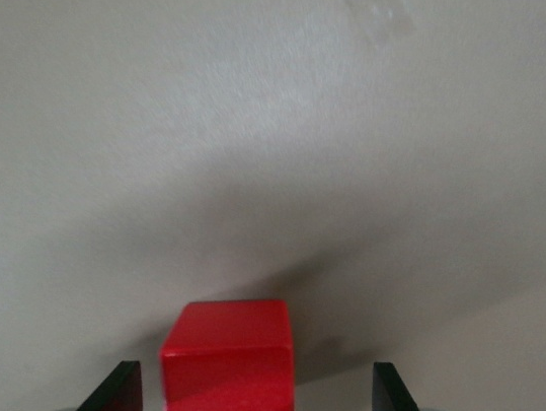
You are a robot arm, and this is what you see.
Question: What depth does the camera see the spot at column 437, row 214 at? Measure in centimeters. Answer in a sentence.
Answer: It's 18.6 centimetres away.

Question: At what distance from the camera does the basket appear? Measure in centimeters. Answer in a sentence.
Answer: I'd need a view that shows the basket, and this one doesn't.

